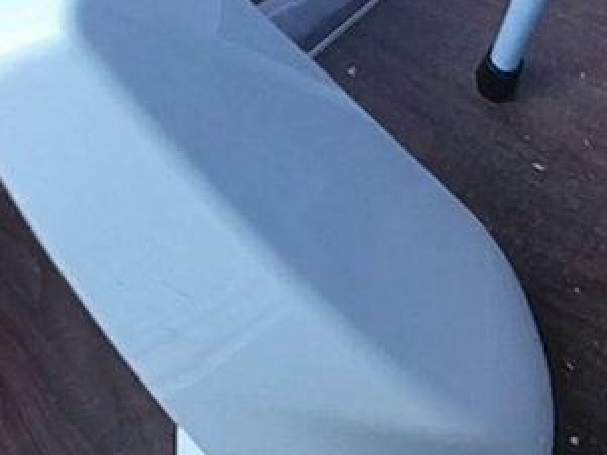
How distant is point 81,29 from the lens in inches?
3.34

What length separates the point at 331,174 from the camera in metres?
0.13

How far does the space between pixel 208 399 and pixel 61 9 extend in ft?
0.29

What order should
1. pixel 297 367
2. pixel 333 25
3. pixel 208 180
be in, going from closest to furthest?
pixel 208 180 → pixel 297 367 → pixel 333 25

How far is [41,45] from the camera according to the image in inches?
3.31

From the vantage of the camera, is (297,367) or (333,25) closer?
(297,367)

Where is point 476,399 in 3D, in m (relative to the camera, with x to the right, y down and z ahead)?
(0.040, 0.041, 0.153)

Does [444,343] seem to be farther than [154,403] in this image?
No

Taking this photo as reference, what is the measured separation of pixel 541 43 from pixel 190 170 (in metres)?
0.26

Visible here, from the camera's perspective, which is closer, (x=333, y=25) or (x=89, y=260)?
(x=89, y=260)

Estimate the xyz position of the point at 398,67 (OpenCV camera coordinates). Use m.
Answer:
(0.048, -0.082, 0.341)

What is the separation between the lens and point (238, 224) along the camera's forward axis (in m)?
0.10

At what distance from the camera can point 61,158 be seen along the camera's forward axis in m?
0.10

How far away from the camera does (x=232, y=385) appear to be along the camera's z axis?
5.33 inches

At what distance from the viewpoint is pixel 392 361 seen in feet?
0.43

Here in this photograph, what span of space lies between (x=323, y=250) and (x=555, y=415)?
14.1 centimetres

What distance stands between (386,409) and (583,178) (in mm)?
167

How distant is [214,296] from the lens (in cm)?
11.4

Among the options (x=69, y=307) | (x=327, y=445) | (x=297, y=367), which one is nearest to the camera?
(x=297, y=367)

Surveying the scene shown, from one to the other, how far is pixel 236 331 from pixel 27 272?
28.4cm

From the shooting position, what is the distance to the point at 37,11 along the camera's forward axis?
85 millimetres

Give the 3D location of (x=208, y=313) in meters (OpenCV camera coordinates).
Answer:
(-0.016, 0.015, 0.118)
